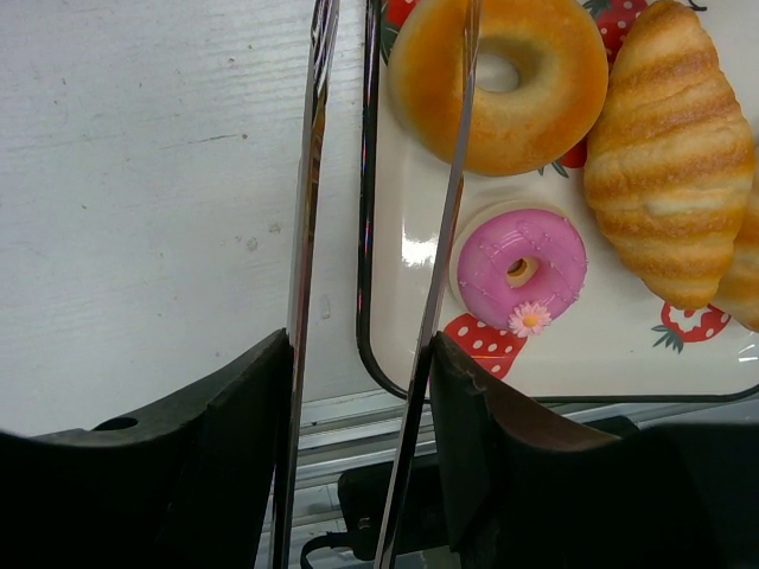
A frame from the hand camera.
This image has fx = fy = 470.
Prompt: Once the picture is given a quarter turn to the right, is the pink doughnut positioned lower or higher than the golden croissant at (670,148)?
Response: higher

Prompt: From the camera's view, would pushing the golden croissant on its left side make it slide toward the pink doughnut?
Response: no

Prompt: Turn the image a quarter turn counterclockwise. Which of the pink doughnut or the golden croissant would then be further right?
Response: the pink doughnut

